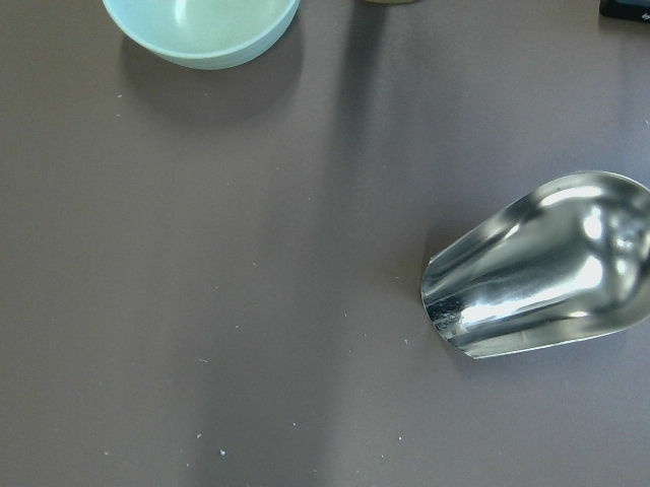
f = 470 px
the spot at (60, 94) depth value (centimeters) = 34
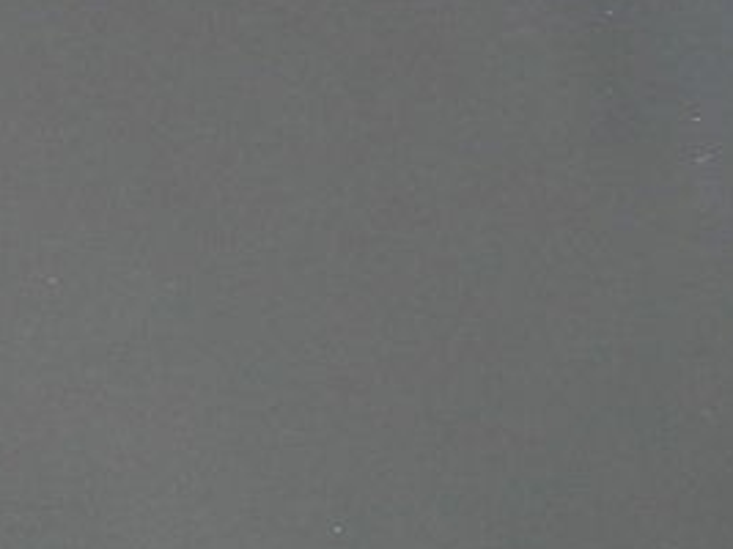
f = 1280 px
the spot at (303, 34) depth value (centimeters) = 28
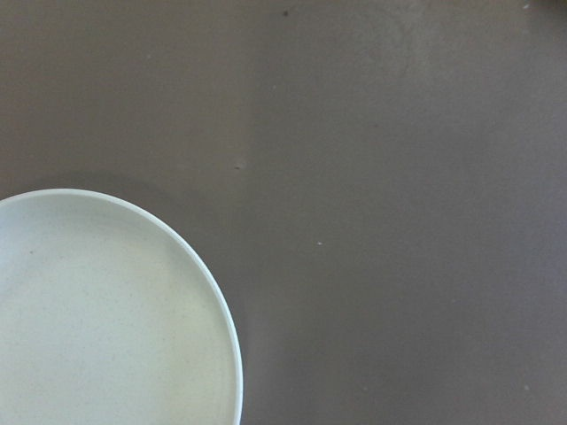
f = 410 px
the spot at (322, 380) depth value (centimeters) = 21
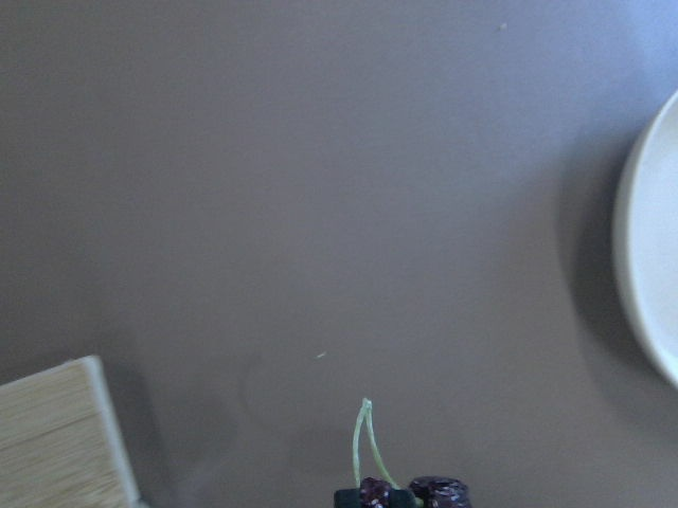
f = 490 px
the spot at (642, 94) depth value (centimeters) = 32
